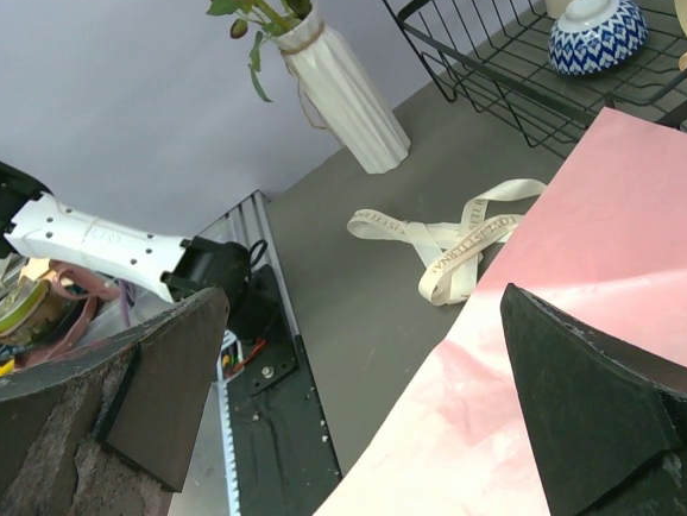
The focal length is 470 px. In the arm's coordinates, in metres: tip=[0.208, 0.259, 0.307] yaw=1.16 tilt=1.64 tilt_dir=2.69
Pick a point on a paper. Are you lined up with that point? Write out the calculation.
Paper: pixel (635, 241)
Spot straight below the gripper: (555, 508)
Error right in the image ≈ 0.120 m
Error up in the image ≈ 0.166 m
Image right, in the arm's axes = (cos(yaw), sin(yaw)) = (cos(1.16), sin(1.16)) = (0.399, 0.917)
Image up, in the arm's axes = (-sin(yaw), cos(yaw)) = (-0.917, 0.399)
Move = error right × image right + error up × image up = 0.120 × (0.399, 0.917) + 0.166 × (-0.917, 0.399) = (-0.104, 0.176) m
Goal = tip + move = (0.208, 0.259) + (-0.104, 0.176) = (0.104, 0.435) m
Distance to move = √((-0.104)² + 0.176²) = 0.204 m
Lined up (within 0.02 m)? 0.204 ≥ 0.02, so no
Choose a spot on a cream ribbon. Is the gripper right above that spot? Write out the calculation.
Cream ribbon: pixel (448, 247)
Spot straight below the gripper: (555, 508)
Error right in the image ≈ -0.047 m
Error up in the image ≈ 0.272 m
Image right, in the arm's axes = (cos(yaw), sin(yaw)) = (cos(1.16), sin(1.16)) = (0.399, 0.917)
Image up, in the arm's axes = (-sin(yaw), cos(yaw)) = (-0.917, 0.399)
Move = error right × image right + error up × image up = -0.047 × (0.399, 0.917) + 0.272 × (-0.917, 0.399) = (-0.268, 0.065) m
Goal = tip + move = (0.208, 0.259) + (-0.268, 0.065) = (-0.060, 0.324) m
Distance to move = √((-0.268)² + 0.065²) = 0.276 m
Lined up (within 0.02 m)? 0.276 ≥ 0.02, so no
